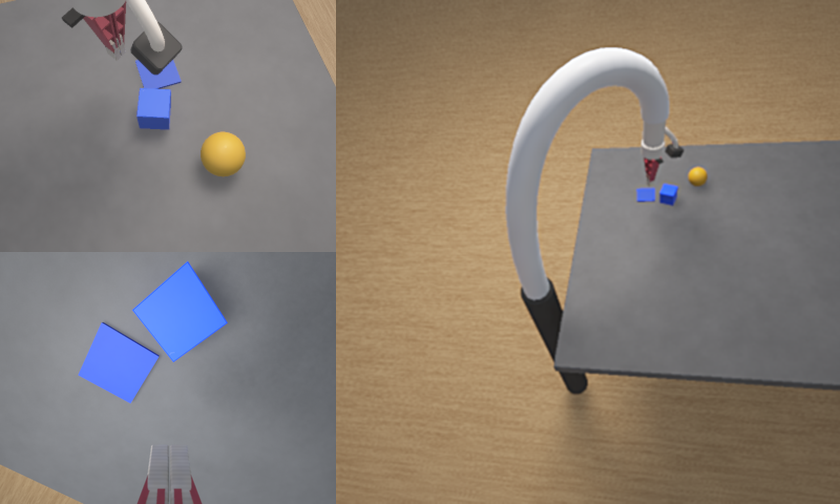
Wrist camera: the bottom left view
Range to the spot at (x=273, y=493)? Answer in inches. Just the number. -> 8.7
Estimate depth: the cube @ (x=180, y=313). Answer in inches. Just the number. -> 4.5
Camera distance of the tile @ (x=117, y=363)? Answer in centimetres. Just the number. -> 16.8
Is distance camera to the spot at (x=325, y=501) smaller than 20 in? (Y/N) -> Y
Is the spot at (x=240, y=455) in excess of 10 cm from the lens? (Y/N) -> Y
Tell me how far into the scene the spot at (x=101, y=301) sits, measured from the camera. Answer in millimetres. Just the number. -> 153
